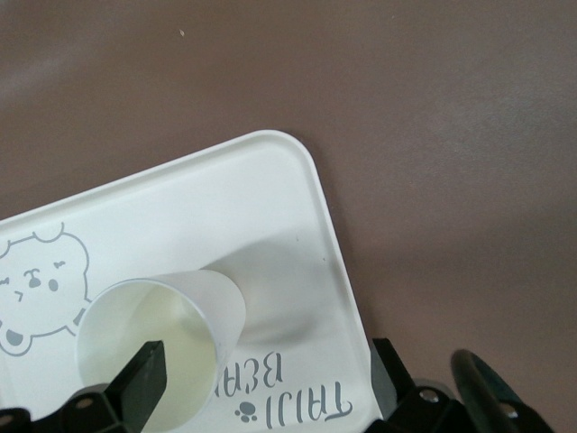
How far left or right of the fingertips is the bear-print tray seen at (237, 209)? Answer in mm. Reply in plain English.
25 mm left.

vertical distance from gripper axis to the bear-print tray (gripper frame)? Answer in mm. Reply in plain English.
56 mm up in the tool frame.

How far past the fingertips, in the pointing direction, is the bear-print tray? Answer in mm. Reply in plain English.
Still 84 mm.

